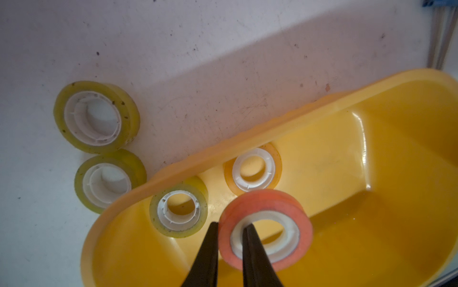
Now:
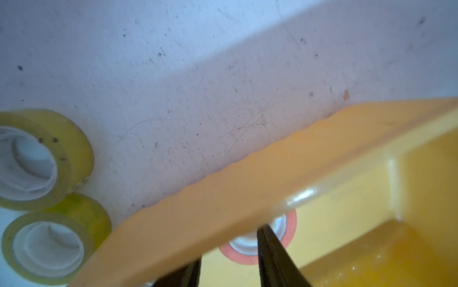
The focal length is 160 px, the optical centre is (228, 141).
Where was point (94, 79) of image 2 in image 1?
[147, 64]
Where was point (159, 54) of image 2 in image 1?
[194, 49]
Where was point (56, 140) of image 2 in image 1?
[123, 103]
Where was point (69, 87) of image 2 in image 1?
[129, 69]
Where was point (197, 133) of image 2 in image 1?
[216, 109]
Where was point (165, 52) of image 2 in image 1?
[198, 48]
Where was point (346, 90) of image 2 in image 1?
[327, 84]
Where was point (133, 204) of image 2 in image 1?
[164, 162]
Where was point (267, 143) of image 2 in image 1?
[267, 120]
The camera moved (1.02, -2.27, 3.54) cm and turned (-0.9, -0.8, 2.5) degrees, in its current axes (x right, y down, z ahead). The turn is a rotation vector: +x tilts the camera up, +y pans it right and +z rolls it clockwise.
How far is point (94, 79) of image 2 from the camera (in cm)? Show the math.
Same point in image 1: (147, 64)
Lens distortion: small, but non-square pixels can throw off triangulation
Depth ~ 8.7 cm
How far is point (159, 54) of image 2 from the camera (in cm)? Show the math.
Same point in image 1: (194, 49)
Lens distortion: small, but non-square pixels can throw off triangulation
Depth ~ 8.8 cm
